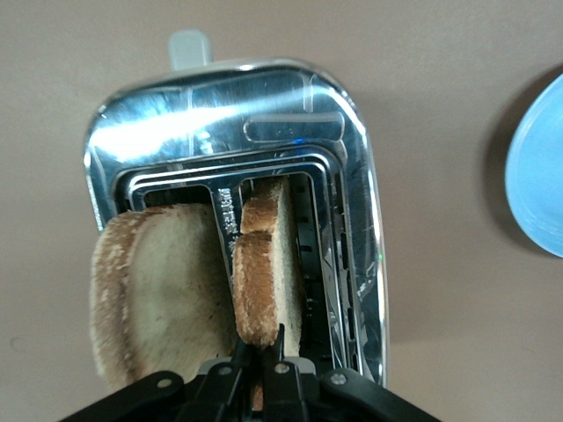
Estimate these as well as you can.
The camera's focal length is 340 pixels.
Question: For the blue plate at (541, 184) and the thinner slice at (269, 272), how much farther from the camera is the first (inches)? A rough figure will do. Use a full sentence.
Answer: The distance from the camera to the blue plate at (541, 184) exceeds that to the thinner slice at (269, 272) by 7 in.

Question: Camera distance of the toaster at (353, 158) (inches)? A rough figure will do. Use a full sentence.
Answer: Relative to the camera, the toaster at (353, 158) sits at a depth of 7 in.

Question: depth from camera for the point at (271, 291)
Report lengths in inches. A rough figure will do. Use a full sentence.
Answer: The point at (271, 291) has a depth from the camera of 5 in.

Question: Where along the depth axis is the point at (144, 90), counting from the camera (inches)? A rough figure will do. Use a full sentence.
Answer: From the lens, the point at (144, 90) is about 7 in away.

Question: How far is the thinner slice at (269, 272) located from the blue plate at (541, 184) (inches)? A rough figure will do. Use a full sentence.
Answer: The Euclidean distance from the thinner slice at (269, 272) to the blue plate at (541, 184) measures 13 in.

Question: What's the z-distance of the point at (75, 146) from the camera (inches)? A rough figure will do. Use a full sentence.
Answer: The point at (75, 146) sits 14 in from the camera.

